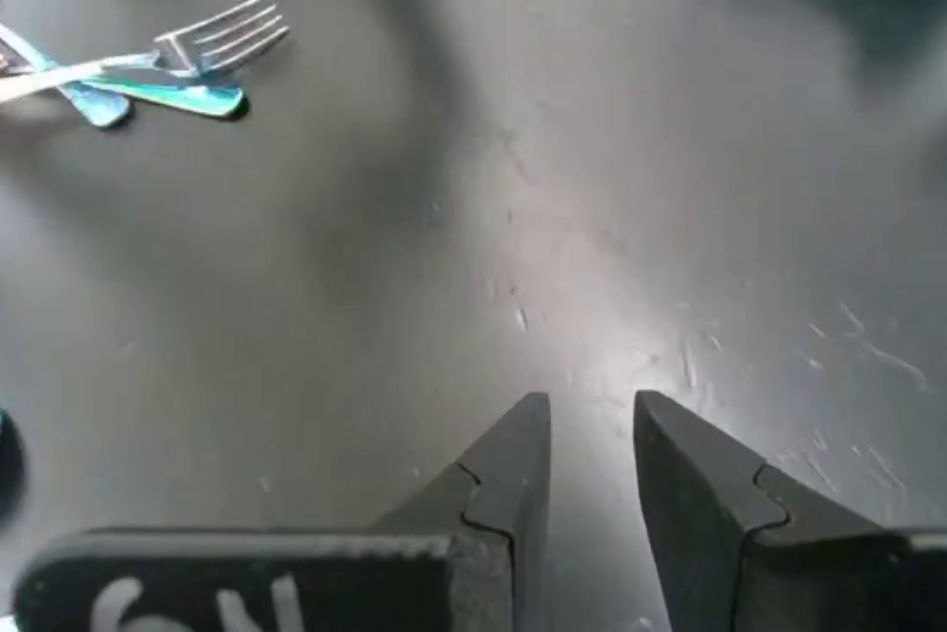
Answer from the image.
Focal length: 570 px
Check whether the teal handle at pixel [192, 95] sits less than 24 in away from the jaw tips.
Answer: Yes
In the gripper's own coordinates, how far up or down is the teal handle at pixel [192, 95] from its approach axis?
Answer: 2.4 in up
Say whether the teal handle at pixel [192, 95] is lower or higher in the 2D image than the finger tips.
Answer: Higher
